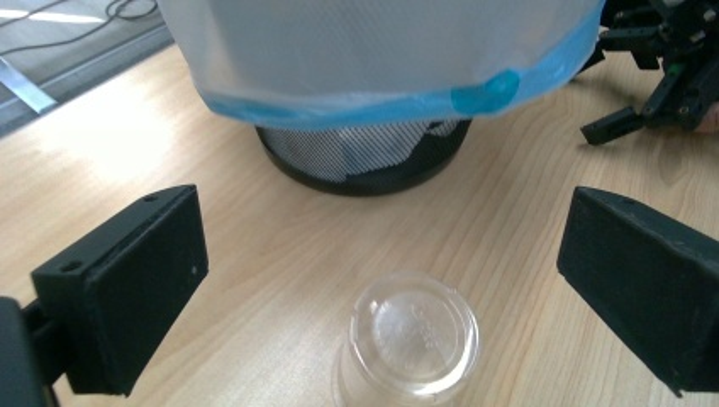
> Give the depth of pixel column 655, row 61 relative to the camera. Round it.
~35 centimeters.
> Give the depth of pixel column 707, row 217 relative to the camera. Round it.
~28 centimeters.
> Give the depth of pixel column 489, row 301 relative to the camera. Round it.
~24 centimeters.
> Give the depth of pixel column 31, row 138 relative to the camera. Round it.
~32 centimeters.
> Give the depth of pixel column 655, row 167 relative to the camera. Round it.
~31 centimeters.
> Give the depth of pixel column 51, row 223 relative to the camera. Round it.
~27 centimeters.
